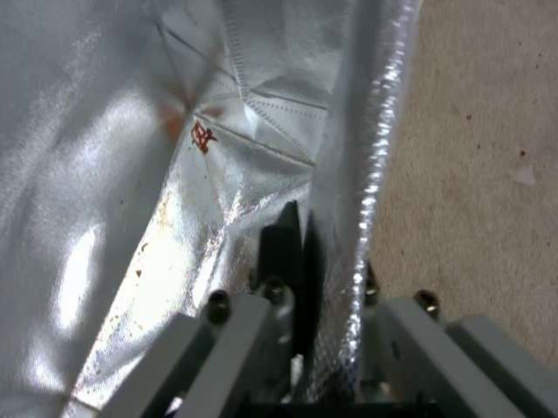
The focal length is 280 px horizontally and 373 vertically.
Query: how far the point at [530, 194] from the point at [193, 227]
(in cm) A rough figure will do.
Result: 37 cm
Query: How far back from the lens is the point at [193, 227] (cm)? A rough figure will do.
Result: 32 cm
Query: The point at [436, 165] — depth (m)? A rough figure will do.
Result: 0.31 m
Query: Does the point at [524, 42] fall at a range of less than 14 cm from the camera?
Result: No
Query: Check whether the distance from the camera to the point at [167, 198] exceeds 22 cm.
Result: Yes
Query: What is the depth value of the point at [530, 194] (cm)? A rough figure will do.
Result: 30 cm
